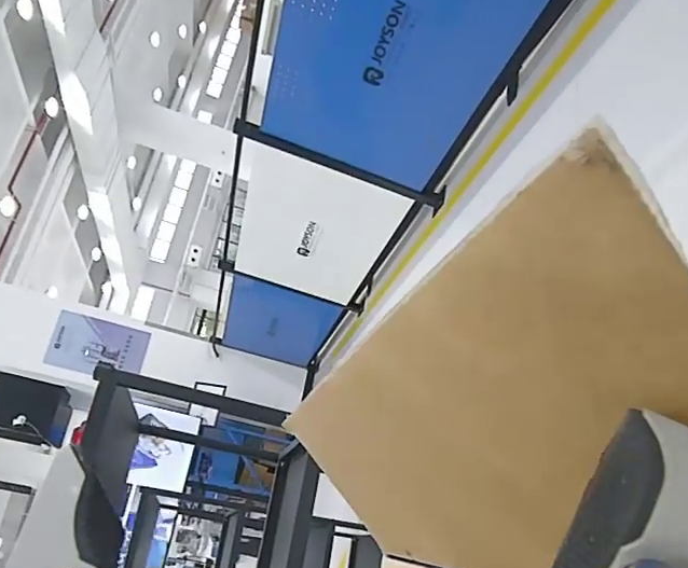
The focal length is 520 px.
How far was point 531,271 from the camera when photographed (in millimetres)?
106

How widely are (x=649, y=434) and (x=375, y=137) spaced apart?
292.8 cm

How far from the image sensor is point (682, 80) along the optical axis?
139.5 centimetres

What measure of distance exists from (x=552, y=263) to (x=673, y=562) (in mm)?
57

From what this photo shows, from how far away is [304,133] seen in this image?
2949 millimetres

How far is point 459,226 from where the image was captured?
2.67m

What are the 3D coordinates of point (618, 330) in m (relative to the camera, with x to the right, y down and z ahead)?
(0.053, 0.009, 0.099)

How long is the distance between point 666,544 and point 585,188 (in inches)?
2.33

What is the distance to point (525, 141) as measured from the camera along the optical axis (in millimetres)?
2264

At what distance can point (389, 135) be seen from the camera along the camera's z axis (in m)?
2.88

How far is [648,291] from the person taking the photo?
0.305ft

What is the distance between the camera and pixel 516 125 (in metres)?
2.42

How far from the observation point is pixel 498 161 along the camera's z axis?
2466 millimetres

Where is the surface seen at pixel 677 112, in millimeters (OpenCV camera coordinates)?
(851, -437, 1368)

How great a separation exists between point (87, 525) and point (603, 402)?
0.11 metres

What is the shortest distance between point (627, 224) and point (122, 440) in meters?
0.96

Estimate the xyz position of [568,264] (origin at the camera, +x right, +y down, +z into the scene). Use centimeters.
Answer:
(4.3, -0.3, 10.0)

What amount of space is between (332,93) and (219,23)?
186.14 inches
